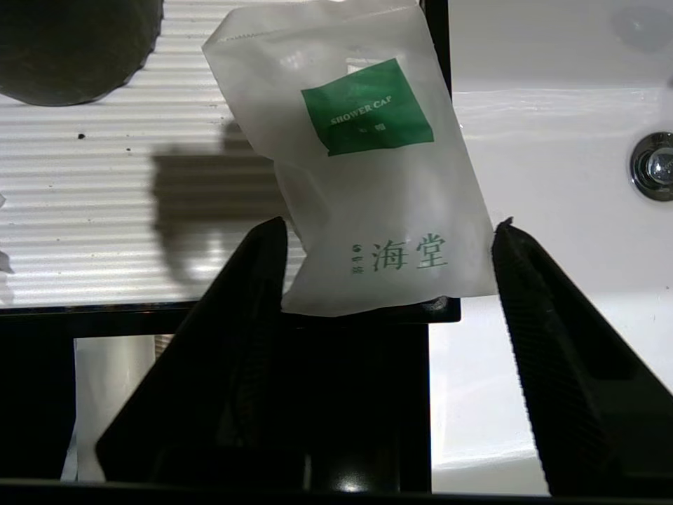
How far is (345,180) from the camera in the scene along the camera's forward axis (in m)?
0.127

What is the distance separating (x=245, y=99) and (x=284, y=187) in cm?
2.7

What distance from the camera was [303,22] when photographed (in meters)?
0.133

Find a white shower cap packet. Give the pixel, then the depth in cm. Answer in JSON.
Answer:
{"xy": [366, 190], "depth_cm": 12.6}

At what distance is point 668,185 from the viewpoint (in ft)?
1.196

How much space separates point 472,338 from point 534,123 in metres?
0.174

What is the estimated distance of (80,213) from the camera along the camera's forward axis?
0.133 metres

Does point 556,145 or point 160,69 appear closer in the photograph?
point 160,69

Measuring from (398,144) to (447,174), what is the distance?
16mm

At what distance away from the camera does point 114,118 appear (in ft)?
0.441

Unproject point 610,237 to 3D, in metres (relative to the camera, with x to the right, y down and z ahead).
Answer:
(0.223, -0.012, 0.360)

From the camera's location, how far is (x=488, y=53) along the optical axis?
1.074 feet

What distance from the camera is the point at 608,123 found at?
356mm

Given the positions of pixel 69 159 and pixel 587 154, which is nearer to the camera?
pixel 69 159

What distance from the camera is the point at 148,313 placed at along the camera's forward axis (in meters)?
0.135

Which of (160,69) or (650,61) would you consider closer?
(160,69)

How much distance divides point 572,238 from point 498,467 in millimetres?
185

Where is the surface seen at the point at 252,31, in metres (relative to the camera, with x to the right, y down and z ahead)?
(-0.024, -0.063, 0.130)
